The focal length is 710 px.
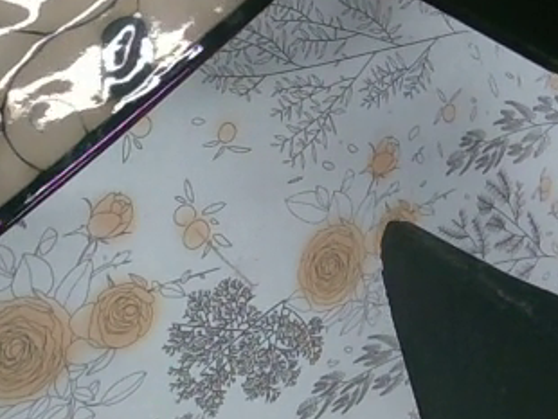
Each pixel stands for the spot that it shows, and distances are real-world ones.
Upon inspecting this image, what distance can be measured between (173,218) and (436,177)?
0.151 meters

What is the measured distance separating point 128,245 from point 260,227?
0.062 m

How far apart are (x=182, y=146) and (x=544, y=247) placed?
258 mm

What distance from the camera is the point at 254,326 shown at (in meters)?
0.311

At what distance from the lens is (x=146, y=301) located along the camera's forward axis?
0.897 feet

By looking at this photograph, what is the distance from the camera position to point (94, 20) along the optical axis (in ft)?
0.655

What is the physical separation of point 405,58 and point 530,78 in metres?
0.099

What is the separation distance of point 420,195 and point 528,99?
92 millimetres

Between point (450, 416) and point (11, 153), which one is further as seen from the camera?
point (11, 153)

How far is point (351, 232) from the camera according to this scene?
1.099 feet

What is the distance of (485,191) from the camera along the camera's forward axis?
15.38 inches

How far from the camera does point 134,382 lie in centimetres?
27.8

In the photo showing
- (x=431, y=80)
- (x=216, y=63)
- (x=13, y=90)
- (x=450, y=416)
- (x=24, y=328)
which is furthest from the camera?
(x=431, y=80)

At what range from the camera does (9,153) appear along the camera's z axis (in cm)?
18.8

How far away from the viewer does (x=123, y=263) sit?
0.862ft

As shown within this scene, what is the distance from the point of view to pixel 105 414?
10.75 inches

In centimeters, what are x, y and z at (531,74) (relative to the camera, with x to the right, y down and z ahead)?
(13.4, -7.3, 39.5)

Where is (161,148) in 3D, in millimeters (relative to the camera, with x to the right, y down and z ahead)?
(-45, -23, 262)

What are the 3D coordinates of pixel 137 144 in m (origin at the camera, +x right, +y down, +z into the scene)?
(-0.052, -0.024, 0.255)

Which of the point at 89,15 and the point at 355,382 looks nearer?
the point at 89,15

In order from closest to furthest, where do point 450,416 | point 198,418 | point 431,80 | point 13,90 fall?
point 450,416 < point 13,90 < point 198,418 < point 431,80

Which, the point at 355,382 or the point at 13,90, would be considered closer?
the point at 13,90

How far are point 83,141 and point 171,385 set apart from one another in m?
0.131
